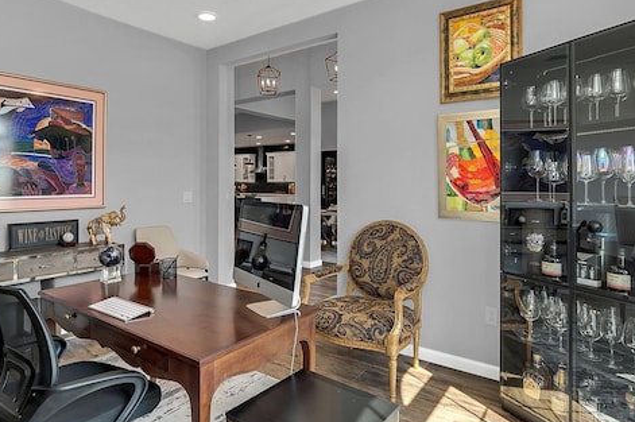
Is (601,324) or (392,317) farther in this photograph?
(392,317)

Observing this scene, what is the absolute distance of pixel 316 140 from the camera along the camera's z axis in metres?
6.54

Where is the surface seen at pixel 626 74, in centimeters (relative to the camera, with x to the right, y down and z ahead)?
(151, -68, 214)

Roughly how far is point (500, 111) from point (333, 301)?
67.8 inches

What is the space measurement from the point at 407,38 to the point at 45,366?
10.3 feet

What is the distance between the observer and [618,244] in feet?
7.36

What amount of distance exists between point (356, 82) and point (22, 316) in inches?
116

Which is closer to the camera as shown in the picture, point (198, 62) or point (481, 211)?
point (481, 211)

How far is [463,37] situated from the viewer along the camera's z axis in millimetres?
3039

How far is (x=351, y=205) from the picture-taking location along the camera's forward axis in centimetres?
364

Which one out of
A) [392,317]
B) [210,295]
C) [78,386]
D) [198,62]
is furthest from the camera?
[198,62]

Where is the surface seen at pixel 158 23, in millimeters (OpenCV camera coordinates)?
(-1556, -1830, 3817)

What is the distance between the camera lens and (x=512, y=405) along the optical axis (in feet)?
8.56

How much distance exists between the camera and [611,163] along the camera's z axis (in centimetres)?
225

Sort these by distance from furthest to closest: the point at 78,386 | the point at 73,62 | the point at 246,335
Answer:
the point at 73,62, the point at 246,335, the point at 78,386

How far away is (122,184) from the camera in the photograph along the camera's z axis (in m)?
3.89

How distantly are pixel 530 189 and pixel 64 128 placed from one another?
3.61 m

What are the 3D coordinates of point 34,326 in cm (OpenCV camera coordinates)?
(-96, 39, 135)

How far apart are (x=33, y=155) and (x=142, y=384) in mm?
2579

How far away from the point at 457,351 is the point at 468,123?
1.67 meters

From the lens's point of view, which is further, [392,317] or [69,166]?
[69,166]

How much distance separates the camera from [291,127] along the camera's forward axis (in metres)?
10.2

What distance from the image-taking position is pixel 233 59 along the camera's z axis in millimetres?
4482
